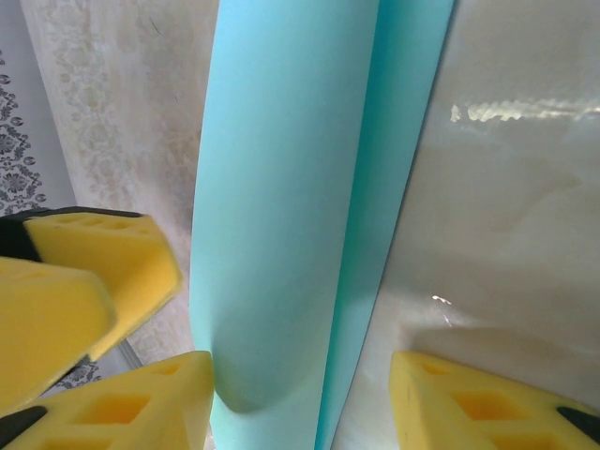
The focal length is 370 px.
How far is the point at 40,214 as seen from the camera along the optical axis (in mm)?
133

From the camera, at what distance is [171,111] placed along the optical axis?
6.72 inches

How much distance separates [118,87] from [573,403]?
25.7cm

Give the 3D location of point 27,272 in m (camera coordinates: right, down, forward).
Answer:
(-0.065, 0.010, 0.086)

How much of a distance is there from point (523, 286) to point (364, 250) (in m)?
0.038

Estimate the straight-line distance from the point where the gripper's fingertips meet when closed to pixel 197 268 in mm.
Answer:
37

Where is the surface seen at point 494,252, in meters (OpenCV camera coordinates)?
(0.036, 0.004, 0.068)

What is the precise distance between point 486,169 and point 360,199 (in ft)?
0.103

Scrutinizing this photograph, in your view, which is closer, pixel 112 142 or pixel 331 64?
pixel 331 64

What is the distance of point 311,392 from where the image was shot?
0.340ft

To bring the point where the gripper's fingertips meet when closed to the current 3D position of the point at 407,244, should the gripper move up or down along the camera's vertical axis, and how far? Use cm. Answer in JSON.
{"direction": "up", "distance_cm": 3.2}

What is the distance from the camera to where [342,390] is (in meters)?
0.117

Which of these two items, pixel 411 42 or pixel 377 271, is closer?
pixel 411 42

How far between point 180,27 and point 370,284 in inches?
4.80

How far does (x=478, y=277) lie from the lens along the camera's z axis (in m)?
0.071

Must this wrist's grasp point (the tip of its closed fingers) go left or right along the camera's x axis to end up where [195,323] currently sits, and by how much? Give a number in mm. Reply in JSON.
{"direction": "left", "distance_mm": 29}

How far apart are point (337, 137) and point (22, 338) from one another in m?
0.075

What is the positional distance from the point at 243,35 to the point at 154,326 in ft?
1.008

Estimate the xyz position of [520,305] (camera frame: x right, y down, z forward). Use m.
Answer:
(0.040, 0.014, 0.066)

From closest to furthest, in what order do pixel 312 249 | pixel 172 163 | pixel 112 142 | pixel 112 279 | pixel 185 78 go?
pixel 312 249, pixel 112 279, pixel 185 78, pixel 172 163, pixel 112 142

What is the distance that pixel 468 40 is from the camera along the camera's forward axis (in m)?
0.062

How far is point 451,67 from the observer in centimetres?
6.5

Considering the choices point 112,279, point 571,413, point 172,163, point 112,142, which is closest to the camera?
point 571,413

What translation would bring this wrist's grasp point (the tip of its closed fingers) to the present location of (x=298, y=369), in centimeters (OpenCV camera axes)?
(-0.1, 0.1, 0.2)

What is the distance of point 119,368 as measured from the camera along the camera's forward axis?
66.3cm

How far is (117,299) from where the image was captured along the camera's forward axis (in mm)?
110
